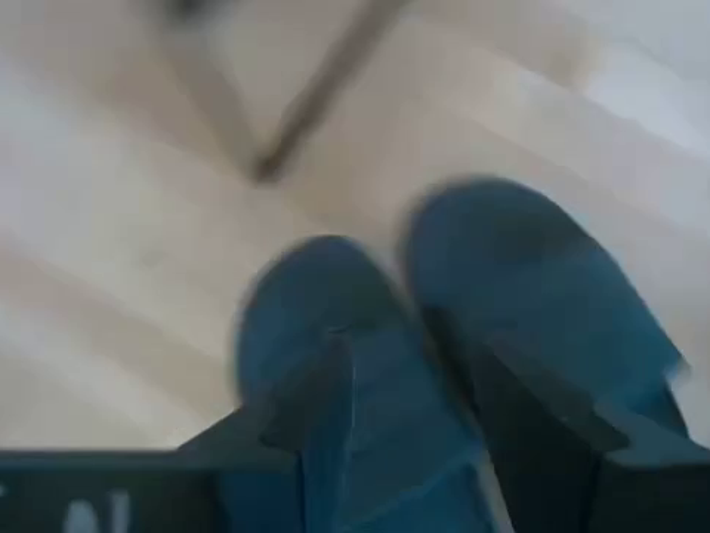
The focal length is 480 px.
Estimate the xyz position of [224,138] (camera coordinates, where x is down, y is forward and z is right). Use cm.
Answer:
(-7.6, 29.1, -7.7)

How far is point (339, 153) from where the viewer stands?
287mm

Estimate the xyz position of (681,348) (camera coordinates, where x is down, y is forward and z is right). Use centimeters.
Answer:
(4.5, 25.7, 18.0)

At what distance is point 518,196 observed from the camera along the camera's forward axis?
0.27m

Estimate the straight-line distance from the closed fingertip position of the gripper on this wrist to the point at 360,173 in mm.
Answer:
190

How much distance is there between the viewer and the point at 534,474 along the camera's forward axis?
8.1 centimetres

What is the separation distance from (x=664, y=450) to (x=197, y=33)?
33.1cm

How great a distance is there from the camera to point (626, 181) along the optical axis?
0.903 ft

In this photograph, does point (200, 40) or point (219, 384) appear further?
point (200, 40)

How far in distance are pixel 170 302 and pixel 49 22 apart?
0.20 meters

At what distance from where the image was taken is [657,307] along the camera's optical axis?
261 mm

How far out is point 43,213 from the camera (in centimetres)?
28.8

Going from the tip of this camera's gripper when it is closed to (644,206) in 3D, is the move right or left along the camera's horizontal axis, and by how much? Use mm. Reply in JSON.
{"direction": "right", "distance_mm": 152}

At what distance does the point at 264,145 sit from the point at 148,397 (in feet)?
0.51

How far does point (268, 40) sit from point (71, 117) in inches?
5.01

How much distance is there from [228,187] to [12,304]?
13.7 centimetres

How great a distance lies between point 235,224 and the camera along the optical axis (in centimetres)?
28.2

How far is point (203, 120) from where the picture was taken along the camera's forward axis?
294 millimetres

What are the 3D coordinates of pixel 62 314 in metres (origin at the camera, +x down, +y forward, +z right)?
(0.027, 0.277, -0.163)

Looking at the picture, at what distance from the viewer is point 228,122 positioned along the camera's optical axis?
0.29 metres

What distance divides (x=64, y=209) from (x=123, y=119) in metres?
0.06

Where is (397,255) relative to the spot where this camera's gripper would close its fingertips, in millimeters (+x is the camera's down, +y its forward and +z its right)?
(-25, 164, 8)

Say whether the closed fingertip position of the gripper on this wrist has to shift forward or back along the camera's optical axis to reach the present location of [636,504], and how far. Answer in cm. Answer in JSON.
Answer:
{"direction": "back", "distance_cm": 5.5}
